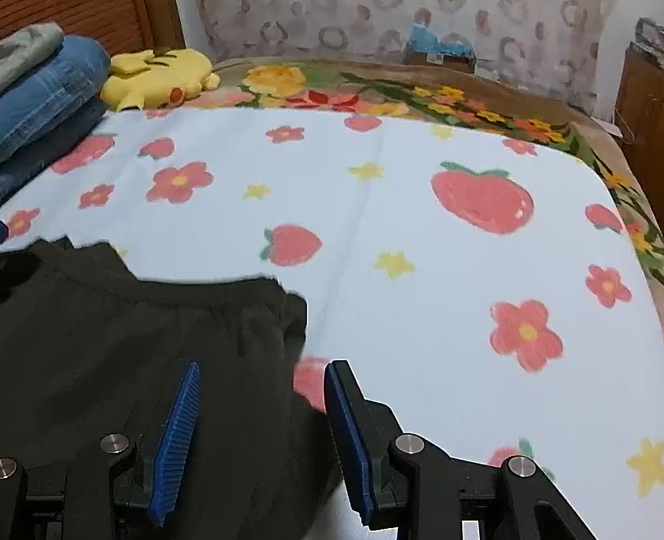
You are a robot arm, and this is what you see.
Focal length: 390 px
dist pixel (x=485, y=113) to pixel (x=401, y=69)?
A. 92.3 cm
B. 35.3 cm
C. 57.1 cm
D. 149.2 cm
B
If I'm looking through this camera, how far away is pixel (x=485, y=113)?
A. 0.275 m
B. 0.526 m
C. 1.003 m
C
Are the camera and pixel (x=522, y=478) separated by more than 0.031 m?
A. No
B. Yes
B
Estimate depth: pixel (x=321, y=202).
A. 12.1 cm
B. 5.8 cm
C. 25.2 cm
C
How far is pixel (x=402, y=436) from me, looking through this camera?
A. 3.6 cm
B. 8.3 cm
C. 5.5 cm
B
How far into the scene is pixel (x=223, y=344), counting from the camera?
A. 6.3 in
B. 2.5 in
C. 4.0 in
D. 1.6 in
A
